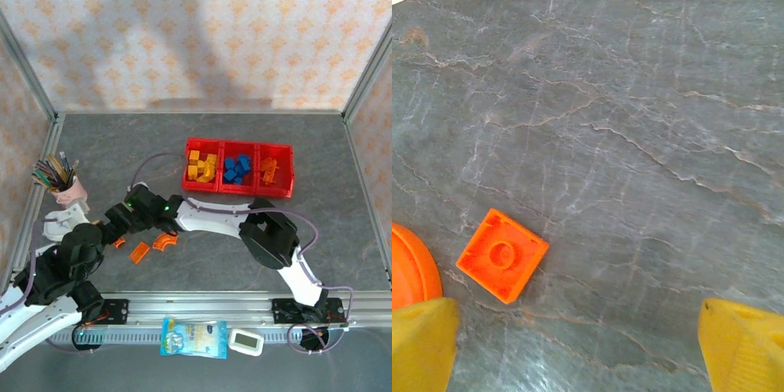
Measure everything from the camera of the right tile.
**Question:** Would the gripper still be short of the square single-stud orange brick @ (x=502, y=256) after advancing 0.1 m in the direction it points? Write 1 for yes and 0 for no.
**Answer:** 0

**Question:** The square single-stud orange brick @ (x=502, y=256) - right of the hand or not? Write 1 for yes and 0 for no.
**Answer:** 0

